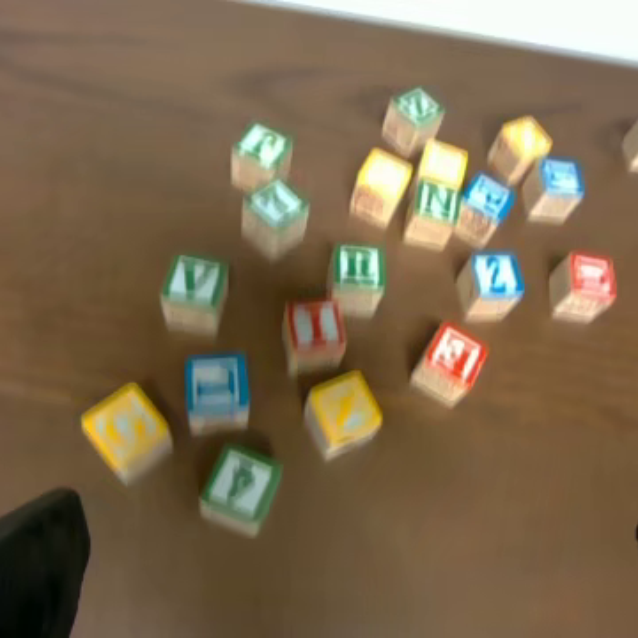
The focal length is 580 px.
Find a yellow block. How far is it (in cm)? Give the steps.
Position in the image: (443, 165)
Endpoints: (423, 158), (465, 170)
Apparent size = √((465 − 423)² + (170 − 158)²) = 44 px
Real size ≈ 3.0 cm
Distance from the camera = focal length × real size / apparent size = 580 × 3.0 / 44 = 39.5 cm
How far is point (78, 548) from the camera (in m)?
0.09
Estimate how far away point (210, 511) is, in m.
0.28
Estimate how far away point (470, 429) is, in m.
0.34
